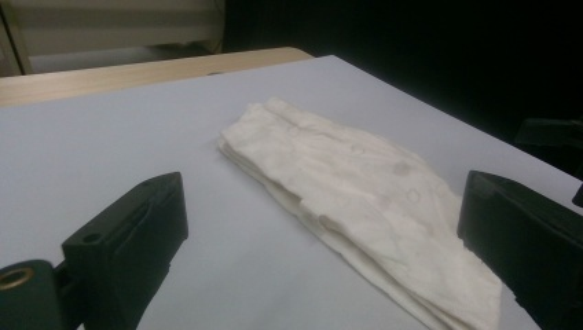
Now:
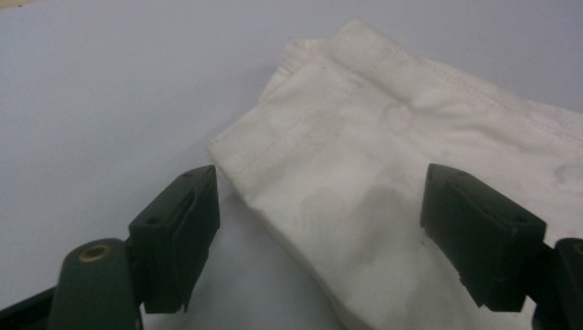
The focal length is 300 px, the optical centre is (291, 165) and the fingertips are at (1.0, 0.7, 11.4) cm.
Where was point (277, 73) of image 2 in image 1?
[243, 111]
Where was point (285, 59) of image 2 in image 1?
[247, 109]
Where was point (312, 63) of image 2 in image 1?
[258, 110]
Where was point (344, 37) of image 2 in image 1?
[271, 102]
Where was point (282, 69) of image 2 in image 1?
[245, 109]
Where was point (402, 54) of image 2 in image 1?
[294, 109]
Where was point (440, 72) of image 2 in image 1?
[309, 115]
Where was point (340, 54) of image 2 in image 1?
[269, 107]
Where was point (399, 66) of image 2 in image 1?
[292, 113]
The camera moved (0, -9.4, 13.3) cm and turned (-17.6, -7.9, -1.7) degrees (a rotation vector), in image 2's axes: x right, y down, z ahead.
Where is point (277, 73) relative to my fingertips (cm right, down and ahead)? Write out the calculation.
Match in image 1: (243, 111)
Lens distortion: small
Corrected for the turn = (243, 111) rotated by (17.6, 7.9, 1.7) degrees = (285, 7)
Shift in y = 7 - 73 = -66 px
Pixels from centre = 7 - 165 = -158 px
Depth = (focal length * move down - pixels from centre * move ahead) / shift = (300 * (-9.4) - (-158) * 13.3) / (-66) = (-2820 - (-2101.4)) / (-66) = -718.6 / (-66) = 10.9 cm
Right of the camera = (x - centre x) * depth / focal length = (277 - 291) * 10.9 / 300 = -0.5 cm
Down from the camera = (y - centre y) * depth / focal length = (73 - 165) * 10.9 / 300 = -3.3 cm
Offset = (right, down, depth) - fingertips = (-0.5, -3.3, 10.9) - (1.0, 0.7, 11.4) = (-1.5, -4.0, -0.5) cm
Is that point where the fingertips would close? no
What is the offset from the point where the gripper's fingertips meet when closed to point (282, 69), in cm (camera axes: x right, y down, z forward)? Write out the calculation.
Match in image 1: (245, 109)
Lens distortion: small
Corrected for the turn = (245, 109) rotated by (17.6, 7.9, 1.7) degrees = (288, 5)
Shift in y = 5 - 69 = -64 px
Pixels from centre = 5 - 165 = -160 px
Depth = (focal length * move down - pixels from centre * move ahead) / shift = (300 * (-9.4) - (-160) * 13.3) / (-64) = (-2820 - (-2128)) / (-64) = -692 / (-64) = 10.8 cm
Right of the camera = (x - centre x) * depth / focal length = (282 - 291) * 10.8 / 300 = -0.3 cm
Down from the camera = (y - centre y) * depth / focal length = (69 - 165) * 10.8 / 300 = -3.5 cm
Offset = (right, down, depth) - fingertips = (-0.3, -3.5, 10.8) - (1.0, 0.7, 11.4) = (-1.3, -4.2, -0.6) cm
Is that point where the fingertips would close? no
